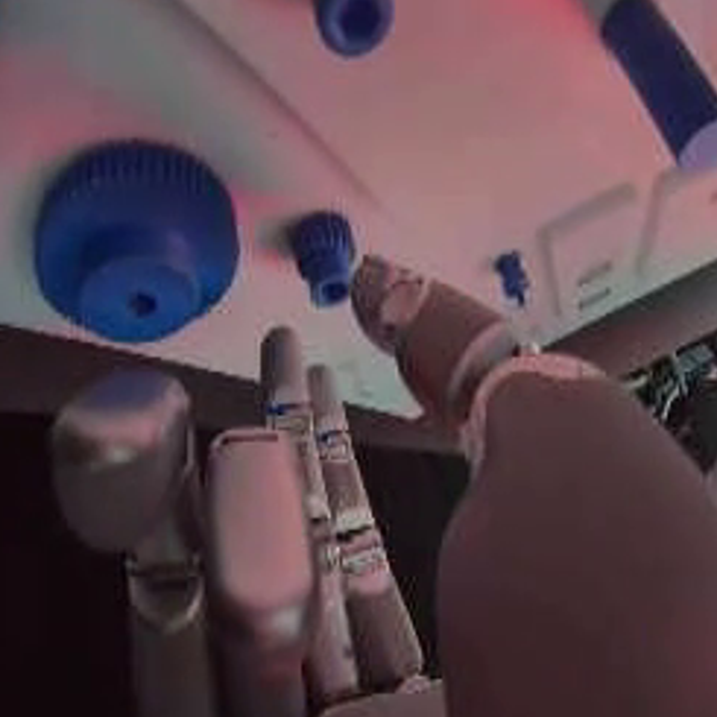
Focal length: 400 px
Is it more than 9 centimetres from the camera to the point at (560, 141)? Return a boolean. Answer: true
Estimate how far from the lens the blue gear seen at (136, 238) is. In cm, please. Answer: 9.5 centimetres
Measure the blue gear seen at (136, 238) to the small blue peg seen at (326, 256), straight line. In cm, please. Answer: 6.2 centimetres
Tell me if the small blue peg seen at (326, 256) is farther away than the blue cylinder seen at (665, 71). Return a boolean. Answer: true
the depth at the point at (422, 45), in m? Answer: 0.094 metres
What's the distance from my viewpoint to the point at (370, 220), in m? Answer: 0.151 metres
